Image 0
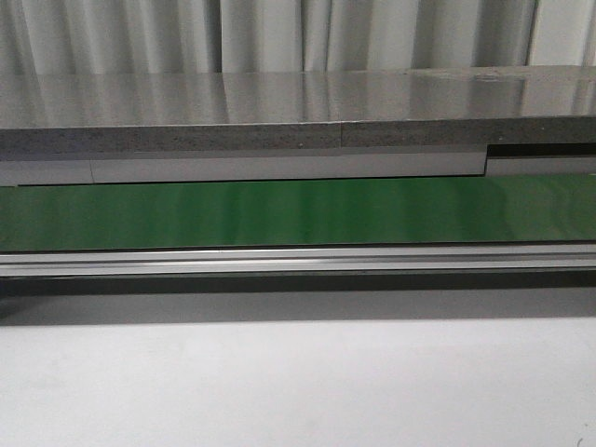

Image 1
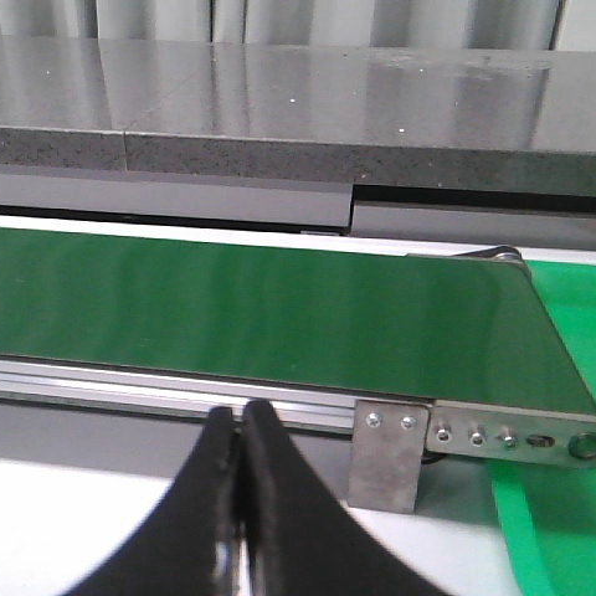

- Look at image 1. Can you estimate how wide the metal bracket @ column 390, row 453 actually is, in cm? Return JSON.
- {"result_cm": 3.3}
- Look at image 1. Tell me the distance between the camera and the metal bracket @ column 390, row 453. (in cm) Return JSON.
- {"result_cm": 29.8}
